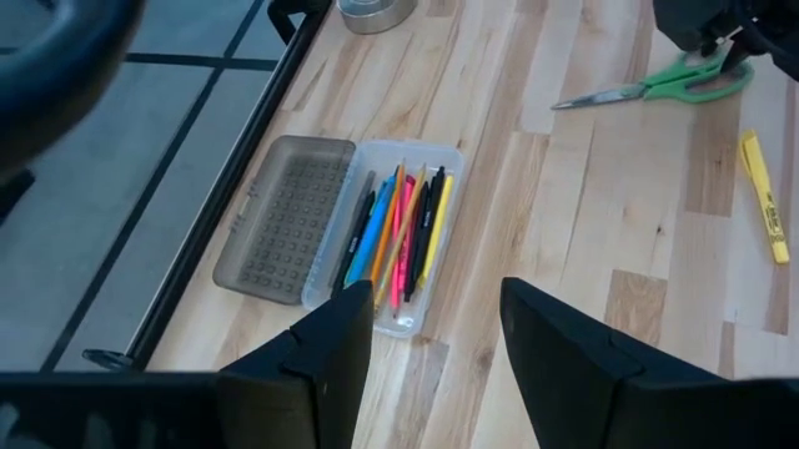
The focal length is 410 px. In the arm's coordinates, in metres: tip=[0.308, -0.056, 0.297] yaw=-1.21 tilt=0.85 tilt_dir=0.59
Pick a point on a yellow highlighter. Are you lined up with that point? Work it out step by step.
Yellow highlighter: pixel (750, 145)
Spot straight below the gripper: (495, 395)
Gap right in the image ≈ 0.267 m
Gap up in the image ≈ 0.218 m
Image right, in the arm's axes = (cos(yaw), sin(yaw)) = (cos(-1.21), sin(-1.21)) = (0.353, -0.936)
Image up, in the arm's axes = (-sin(yaw), cos(yaw)) = (0.936, 0.353)
Move = gap right · image right + gap up · image up = 0.267 · (0.353, -0.936) + 0.218 · (0.936, 0.353) = (0.298, -0.173) m
New position = tip + move = (0.308, -0.056) + (0.298, -0.173) = (0.606, -0.229) m
Distance to move = √(0.298² + (-0.173)²) = 0.345 m
Lined up (within 0.02 m)? 0.345 ≥ 0.02, so no
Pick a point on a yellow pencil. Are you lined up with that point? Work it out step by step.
Yellow pencil: pixel (422, 172)
Spot straight below the gripper: (495, 395)
Gap right in the image ≈ -0.059 m
Gap up in the image ≈ 0.241 m
Image right, in the arm's axes = (cos(yaw), sin(yaw)) = (cos(-1.21), sin(-1.21)) = (0.353, -0.936)
Image up, in the arm's axes = (-sin(yaw), cos(yaw)) = (0.936, 0.353)
Move = gap right · image right + gap up · image up = -0.059 · (0.353, -0.936) + 0.241 · (0.936, 0.353) = (0.205, 0.140) m
New position = tip + move = (0.308, -0.056) + (0.205, 0.140) = (0.513, 0.084) m
Distance to move = √(0.205² + 0.140²) = 0.248 m
Lined up (within 0.02 m)? 0.248 ≥ 0.02, so no
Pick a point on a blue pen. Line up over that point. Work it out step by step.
Blue pen: pixel (370, 238)
Spot straight below the gripper: (495, 395)
Gap right in the image ≈ -0.122 m
Gap up in the image ≈ 0.166 m
Image right, in the arm's axes = (cos(yaw), sin(yaw)) = (cos(-1.21), sin(-1.21)) = (0.353, -0.936)
Image up, in the arm's axes = (-sin(yaw), cos(yaw)) = (0.936, 0.353)
Move = gap right · image right + gap up · image up = -0.122 · (0.353, -0.936) + 0.166 · (0.936, 0.353) = (0.112, 0.173) m
New position = tip + move = (0.308, -0.056) + (0.112, 0.173) = (0.420, 0.117) m
Distance to move = √(0.112² + 0.173²) = 0.206 m
Lined up before the move (within 0.02 m)? 0.206 ≥ 0.02, so no
